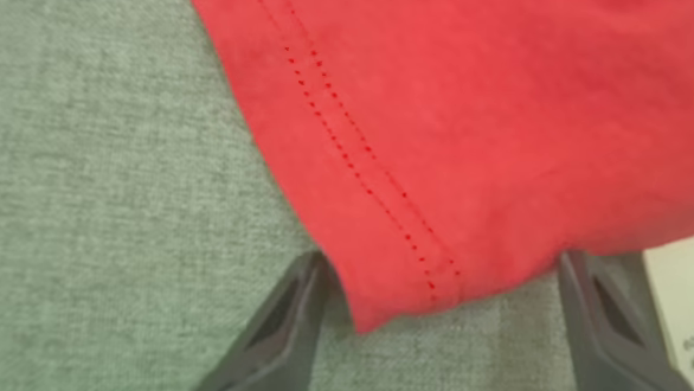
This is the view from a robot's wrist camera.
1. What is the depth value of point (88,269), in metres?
0.10 m
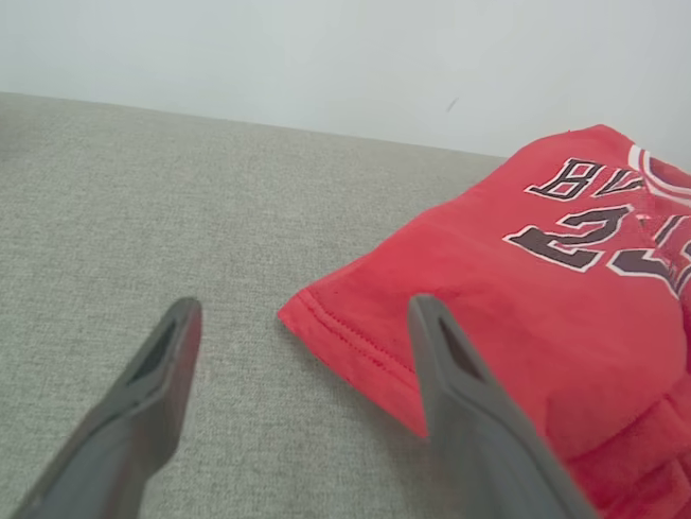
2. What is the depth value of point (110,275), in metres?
0.23 m
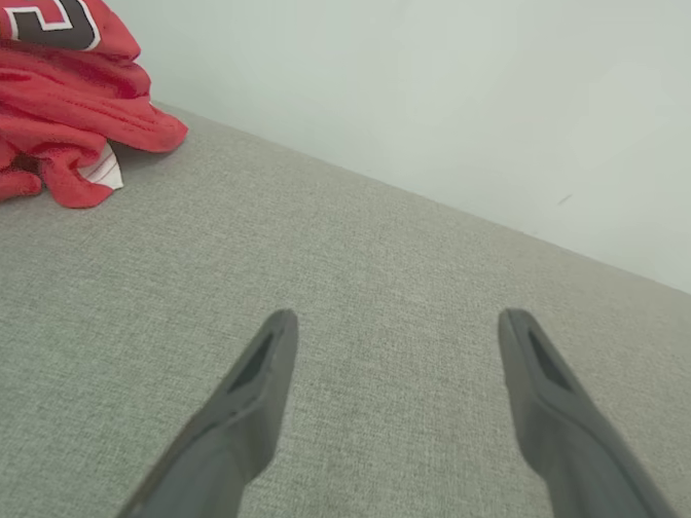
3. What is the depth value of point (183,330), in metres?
0.23 m
